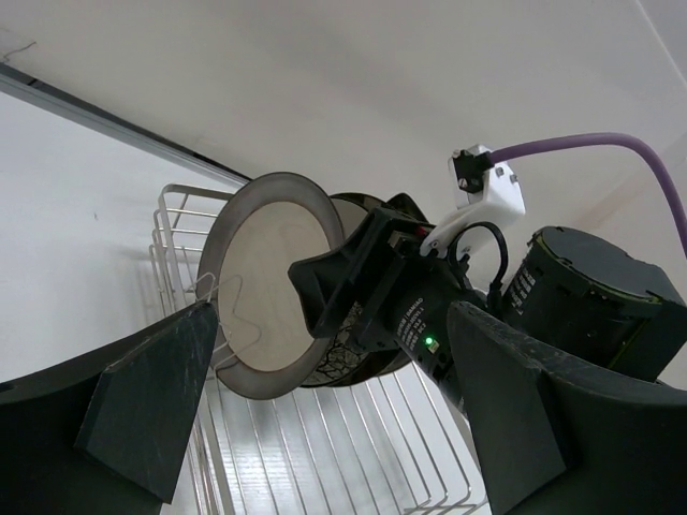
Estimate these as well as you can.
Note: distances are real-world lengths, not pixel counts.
A straight line from point (x=392, y=194) to point (x=585, y=254) would be 0.617 m long.
Point (x=389, y=388) lies at roughly 0.609 m from the camera.
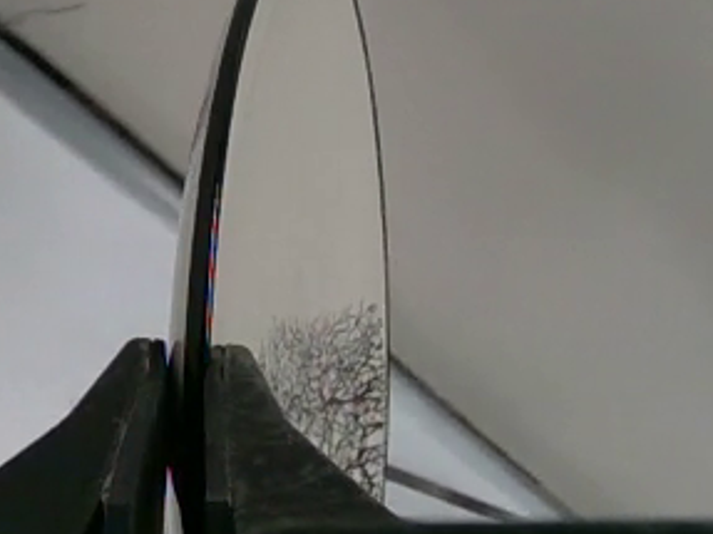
A straight line from point (x=418, y=488) to point (x=331, y=162) would be 0.504 m long.
Point (x=381, y=363) lies at roughly 0.244 m from the camera.
